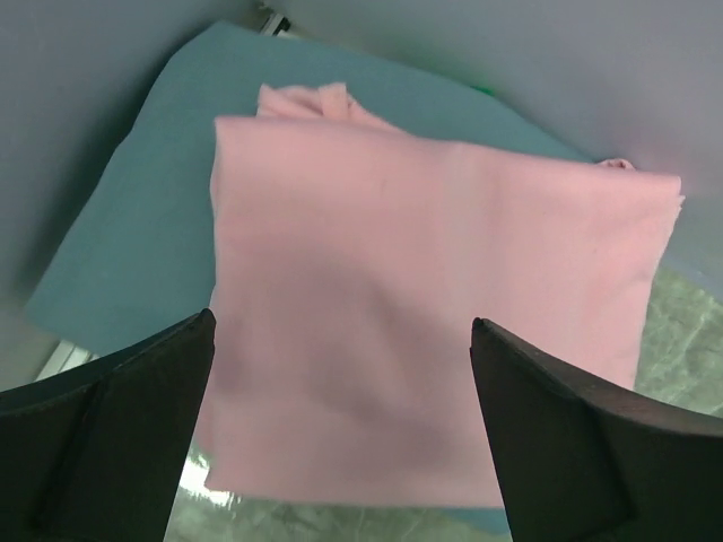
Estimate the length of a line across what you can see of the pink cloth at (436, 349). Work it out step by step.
Real size: about 18.0 cm
Edges: (427, 505), (449, 142)
Apparent size = sqrt((449 - 427)^2 + (505 - 142)^2) = 364 px
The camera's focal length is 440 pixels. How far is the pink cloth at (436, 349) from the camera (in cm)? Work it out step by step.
Distance from the camera = focal length * real size / apparent size = 440 * 18.0 / 364 = 21.8 cm
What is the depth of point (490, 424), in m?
0.13
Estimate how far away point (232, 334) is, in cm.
20.0
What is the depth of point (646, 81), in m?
0.21
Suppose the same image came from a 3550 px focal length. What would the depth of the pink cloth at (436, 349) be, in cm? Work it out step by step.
Distance from the camera = focal length * real size / apparent size = 3550 * 18.0 / 364 = 175.5 cm
